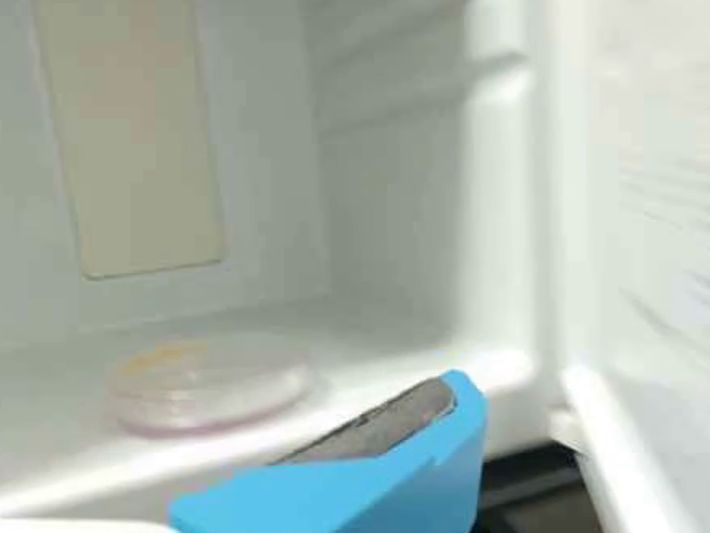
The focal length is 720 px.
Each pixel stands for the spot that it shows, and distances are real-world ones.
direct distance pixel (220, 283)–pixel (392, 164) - 16 cm
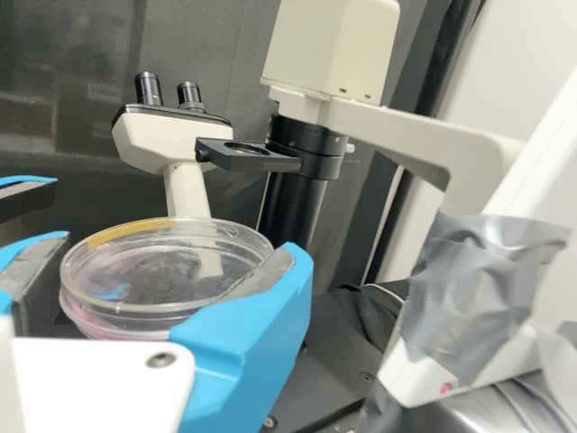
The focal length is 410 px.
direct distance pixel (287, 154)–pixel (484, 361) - 16 cm
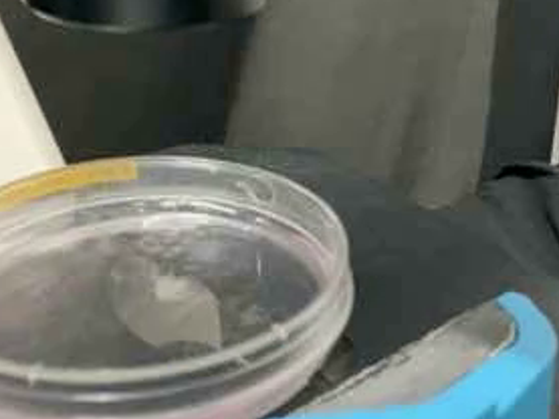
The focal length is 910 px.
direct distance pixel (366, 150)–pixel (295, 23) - 13 cm
